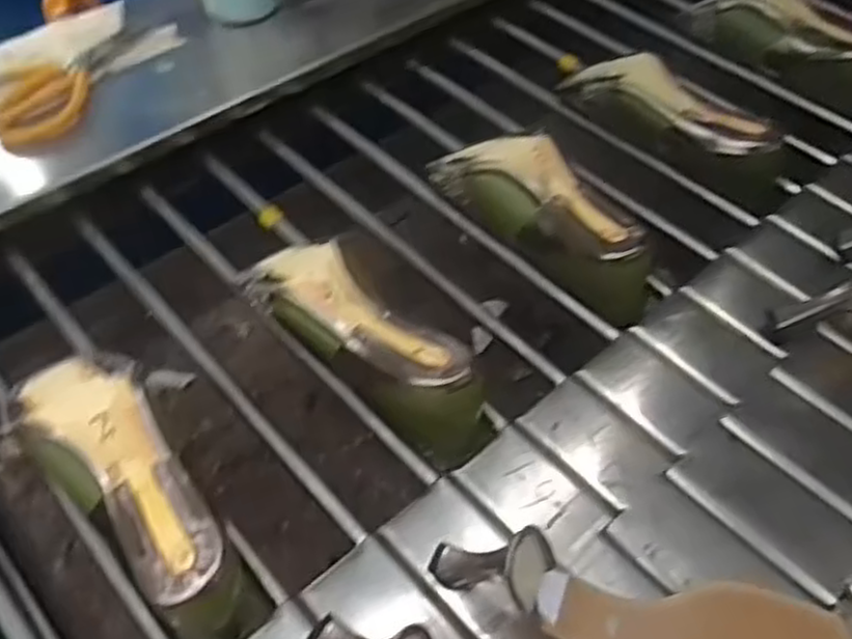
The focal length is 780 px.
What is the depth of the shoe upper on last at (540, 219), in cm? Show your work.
Opposite edges: (444, 156), (642, 313)
Actual size ≈ 20.7 cm
Size in the image = sqrt((642 - 444)^2 + (313 - 156)^2) = 253 px
Depth = focal length * actual size / size in the image = 780 * 20.7 / 253 = 63.8 cm
